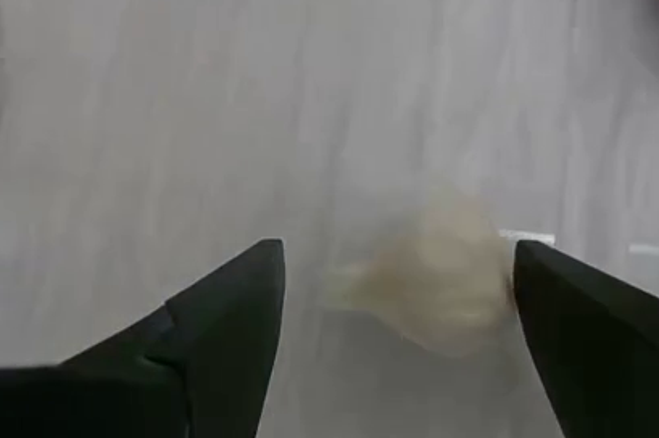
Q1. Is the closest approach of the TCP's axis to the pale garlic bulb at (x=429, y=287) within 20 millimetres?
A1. yes

